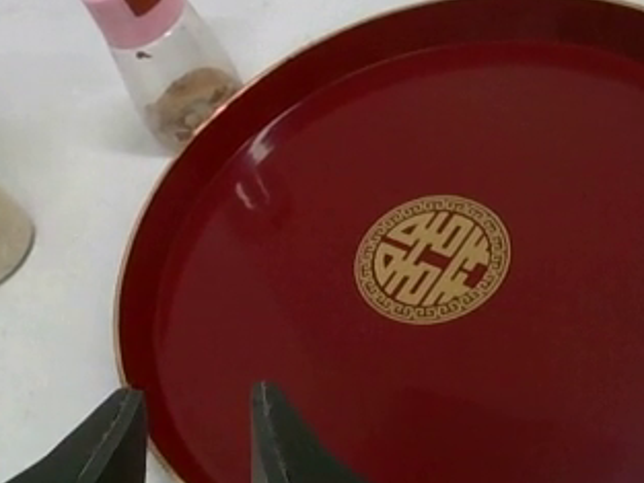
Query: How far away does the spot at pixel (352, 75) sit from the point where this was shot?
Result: 0.466 metres
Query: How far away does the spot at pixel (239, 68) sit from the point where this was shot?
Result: 0.510 metres
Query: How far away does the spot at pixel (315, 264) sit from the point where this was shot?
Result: 0.397 metres
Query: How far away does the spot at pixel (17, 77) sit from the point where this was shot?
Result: 0.592 metres
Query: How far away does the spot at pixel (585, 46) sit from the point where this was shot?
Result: 0.423 metres
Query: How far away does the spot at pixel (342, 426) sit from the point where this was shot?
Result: 0.341 metres
